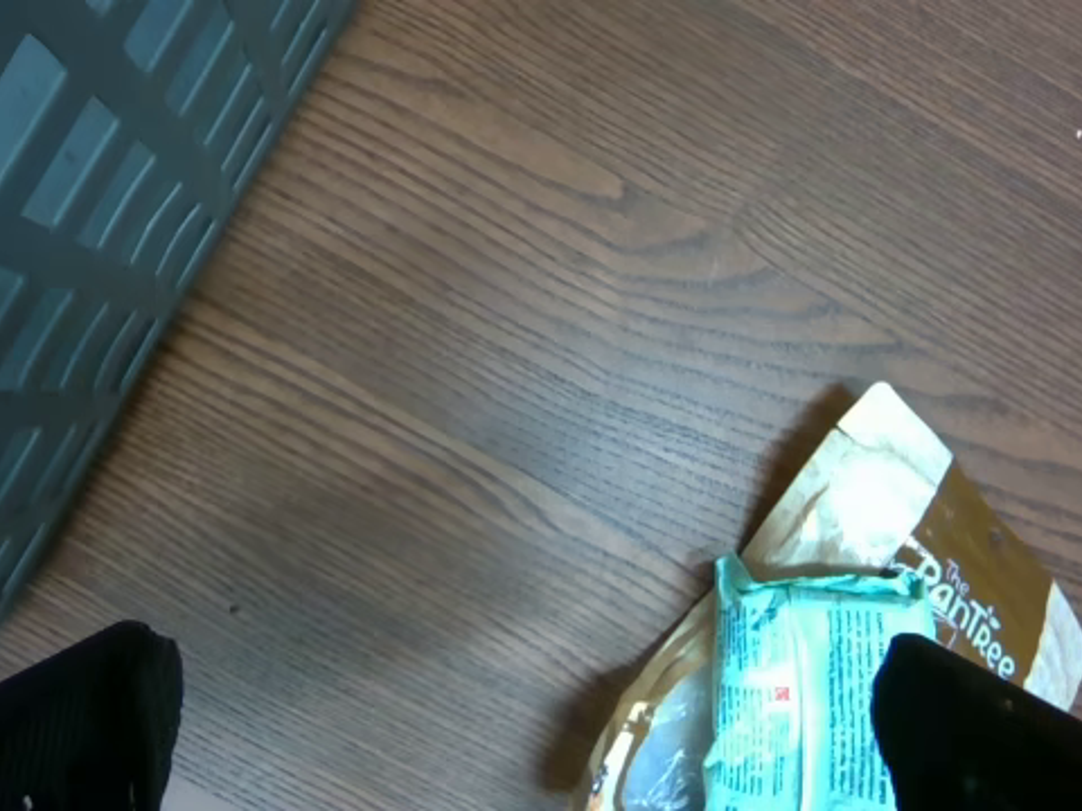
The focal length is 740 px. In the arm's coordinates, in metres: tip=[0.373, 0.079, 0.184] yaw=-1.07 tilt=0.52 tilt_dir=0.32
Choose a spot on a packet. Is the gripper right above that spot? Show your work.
Packet: at (882, 508)
Going straight down, the gripper lands at: (467, 518)
Offset right in the image ≈ 0.150 m
Offset up in the image ≈ 0.008 m
Image right, in the arm's axes = (cos(yaw), sin(yaw)) = (cos(-1.07), sin(-1.07)) = (0.480, -0.877)
Image up, in the arm's axes = (-sin(yaw), cos(yaw)) = (0.877, 0.480)
Move = offset right · image right + offset up · image up = 0.150 · (0.480, -0.877) + 0.008 · (0.877, 0.480) = (0.079, -0.128) m
New position = tip + move = (0.373, 0.079) + (0.079, -0.128) = (0.452, -0.049) m
Distance to move = √(0.079² + (-0.128)²) = 0.150 m
Lined up (within 0.02 m)? 0.150 ≥ 0.02, so no
